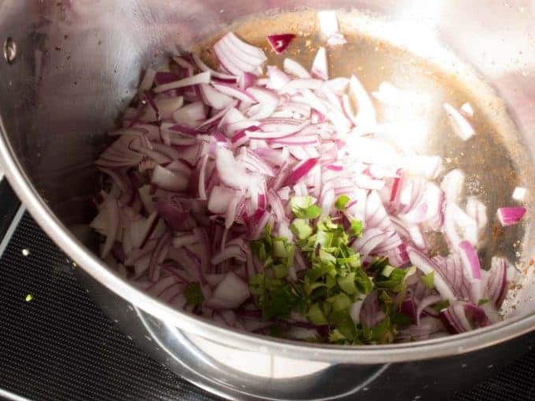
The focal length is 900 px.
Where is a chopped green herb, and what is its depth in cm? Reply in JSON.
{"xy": [325, 277], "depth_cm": 35.8}
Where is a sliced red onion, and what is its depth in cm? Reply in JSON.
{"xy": [255, 184], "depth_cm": 38.8}
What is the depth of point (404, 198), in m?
0.400
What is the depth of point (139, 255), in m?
0.372
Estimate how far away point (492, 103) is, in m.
0.438
